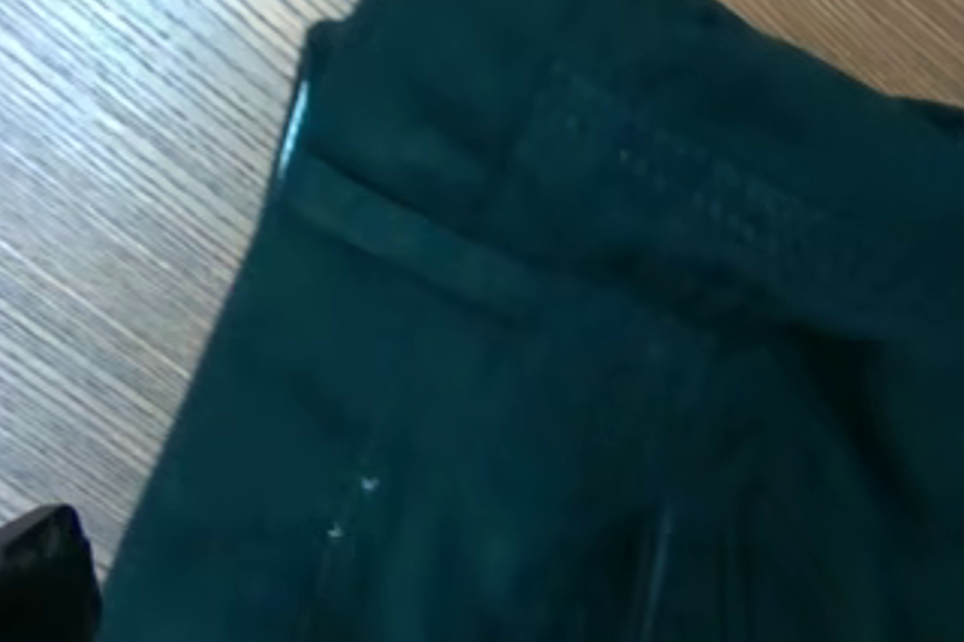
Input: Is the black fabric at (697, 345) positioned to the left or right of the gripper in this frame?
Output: right
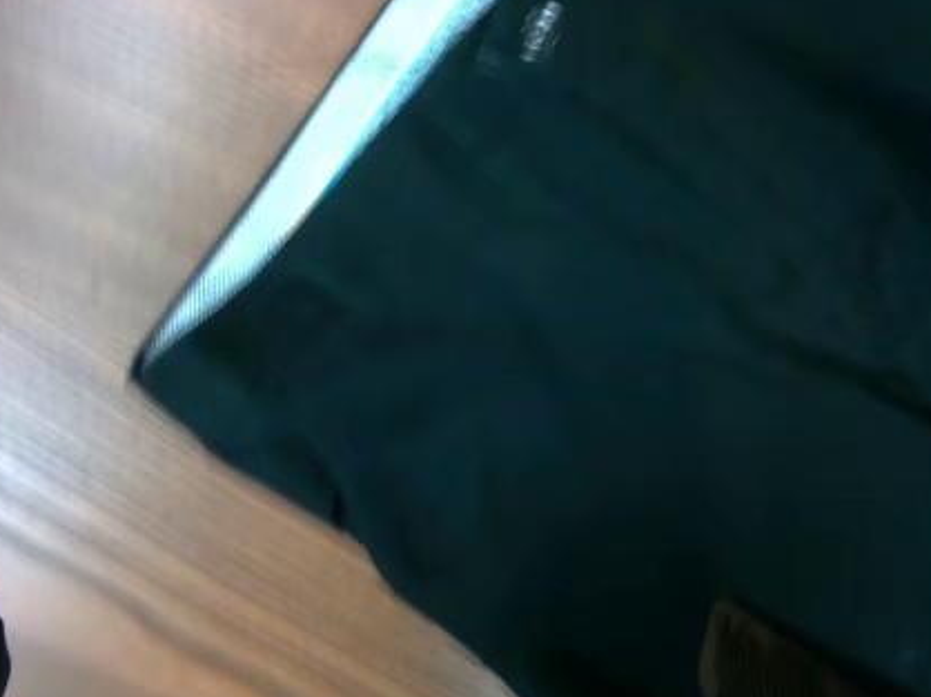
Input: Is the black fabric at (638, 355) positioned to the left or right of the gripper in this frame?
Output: right
